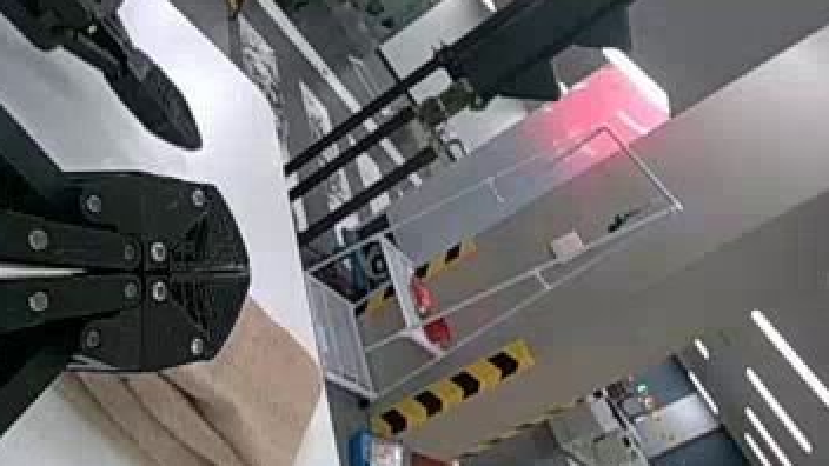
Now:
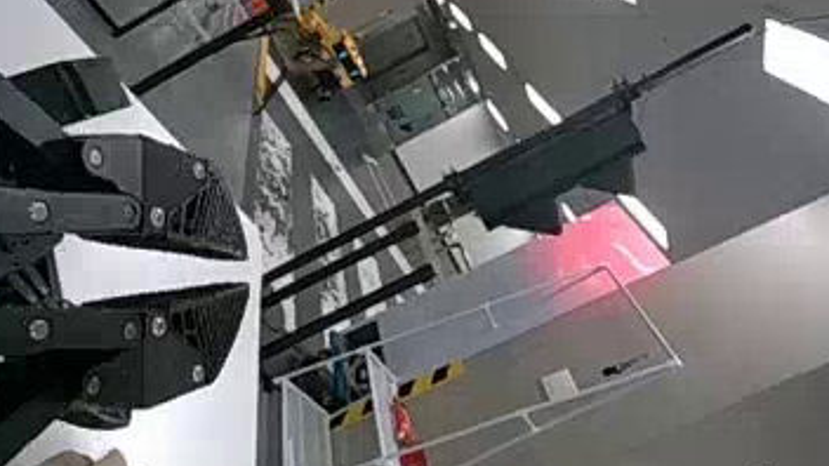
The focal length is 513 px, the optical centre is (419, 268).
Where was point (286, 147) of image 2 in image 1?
[269, 52]
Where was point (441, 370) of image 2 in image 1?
[453, 250]
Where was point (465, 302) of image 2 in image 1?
[468, 181]
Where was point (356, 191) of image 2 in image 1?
[347, 94]
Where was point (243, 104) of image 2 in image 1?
[217, 9]
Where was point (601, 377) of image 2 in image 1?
[606, 232]
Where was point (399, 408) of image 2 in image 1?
[417, 287]
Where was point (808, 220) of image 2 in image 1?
[809, 52]
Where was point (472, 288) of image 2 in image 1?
[472, 168]
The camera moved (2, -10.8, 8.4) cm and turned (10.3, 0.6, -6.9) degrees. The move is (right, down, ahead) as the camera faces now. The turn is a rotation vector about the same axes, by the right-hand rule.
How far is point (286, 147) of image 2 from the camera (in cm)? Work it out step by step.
Same point in image 1: (269, 52)
Lens distortion: small
Without the rotation = (269, 52) rotated by (-10.3, -0.6, 6.9) degrees = (292, 138)
Disparity in y = 138 − 147 = -9 px, too small to triangulate
Estimated depth ≈ 428.9 cm
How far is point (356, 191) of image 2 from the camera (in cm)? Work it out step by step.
Same point in image 1: (347, 94)
Lens distortion: small
Without the rotation = (347, 94) rotated by (-10.3, -0.6, 6.9) degrees = (360, 184)
Disparity in y = 184 − 191 = -7 px, too small to triangulate
Estimated depth ≈ 616.9 cm
